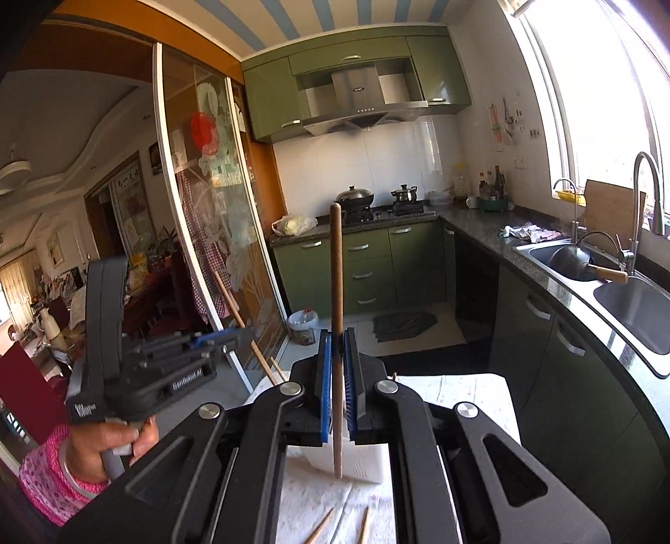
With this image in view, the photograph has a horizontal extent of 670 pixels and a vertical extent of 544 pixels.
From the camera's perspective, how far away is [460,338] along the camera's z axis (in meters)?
1.572

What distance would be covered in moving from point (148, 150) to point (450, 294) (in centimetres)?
349.9

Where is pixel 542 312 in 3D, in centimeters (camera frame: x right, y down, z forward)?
(61.0, 10.6, 56.4)

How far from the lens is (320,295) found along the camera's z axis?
2037mm

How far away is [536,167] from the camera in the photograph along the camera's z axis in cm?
106.3

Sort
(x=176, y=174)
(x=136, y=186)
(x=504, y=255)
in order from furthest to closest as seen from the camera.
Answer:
(x=136, y=186) > (x=176, y=174) > (x=504, y=255)

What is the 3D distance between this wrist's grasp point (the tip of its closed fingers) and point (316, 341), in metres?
1.897

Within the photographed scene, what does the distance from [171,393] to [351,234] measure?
1738mm

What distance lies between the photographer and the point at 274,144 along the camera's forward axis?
212.1cm

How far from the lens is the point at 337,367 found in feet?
0.380

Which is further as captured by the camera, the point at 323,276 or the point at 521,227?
the point at 323,276

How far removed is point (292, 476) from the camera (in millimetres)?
347

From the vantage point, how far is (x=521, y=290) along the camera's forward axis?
71.2cm

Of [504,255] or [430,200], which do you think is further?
[430,200]

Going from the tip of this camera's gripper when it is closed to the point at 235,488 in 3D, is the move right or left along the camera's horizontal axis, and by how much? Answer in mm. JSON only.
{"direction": "left", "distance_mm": 23}

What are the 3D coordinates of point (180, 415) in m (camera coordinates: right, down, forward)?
(-1.045, 0.956, 1.354)

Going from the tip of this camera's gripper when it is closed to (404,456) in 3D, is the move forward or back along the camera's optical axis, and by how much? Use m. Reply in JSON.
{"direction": "back", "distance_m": 0.078}

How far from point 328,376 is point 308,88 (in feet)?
8.194

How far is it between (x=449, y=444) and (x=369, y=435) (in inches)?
1.03

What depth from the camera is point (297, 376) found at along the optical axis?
0.091m

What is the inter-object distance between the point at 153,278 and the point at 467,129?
295.9cm

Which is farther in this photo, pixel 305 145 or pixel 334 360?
pixel 305 145

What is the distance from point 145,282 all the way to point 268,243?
1.149 m

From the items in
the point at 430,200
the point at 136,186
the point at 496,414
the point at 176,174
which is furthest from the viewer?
the point at 136,186

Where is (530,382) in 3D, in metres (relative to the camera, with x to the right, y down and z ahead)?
(0.675, 0.361, 0.631)

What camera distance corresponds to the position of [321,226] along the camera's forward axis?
200.2 centimetres

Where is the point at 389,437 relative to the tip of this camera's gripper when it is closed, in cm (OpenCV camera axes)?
(1.6, 1.3, -6.2)
